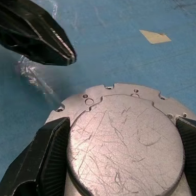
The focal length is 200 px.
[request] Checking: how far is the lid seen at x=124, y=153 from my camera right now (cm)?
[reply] 8.4cm
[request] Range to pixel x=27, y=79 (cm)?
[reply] 18.6cm
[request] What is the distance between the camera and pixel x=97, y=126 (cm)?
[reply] 9.5cm
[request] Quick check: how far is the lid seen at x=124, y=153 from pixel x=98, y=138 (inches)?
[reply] 0.5in
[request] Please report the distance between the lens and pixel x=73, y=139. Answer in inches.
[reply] 3.6in
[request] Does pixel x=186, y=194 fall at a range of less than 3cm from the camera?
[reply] nope
